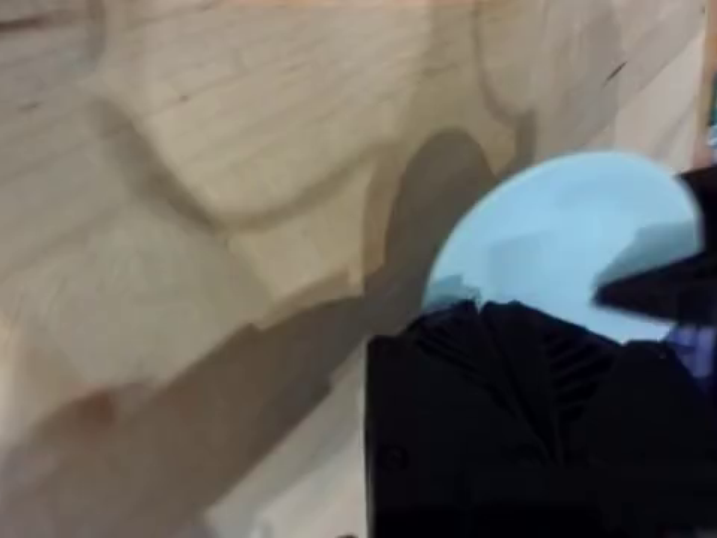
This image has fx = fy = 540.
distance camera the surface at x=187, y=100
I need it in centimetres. 13.4
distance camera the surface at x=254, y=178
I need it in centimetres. 15.5
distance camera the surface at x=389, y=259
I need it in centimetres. 21.4
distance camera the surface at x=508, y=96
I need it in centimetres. 26.8
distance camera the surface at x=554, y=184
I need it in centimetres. 18.8
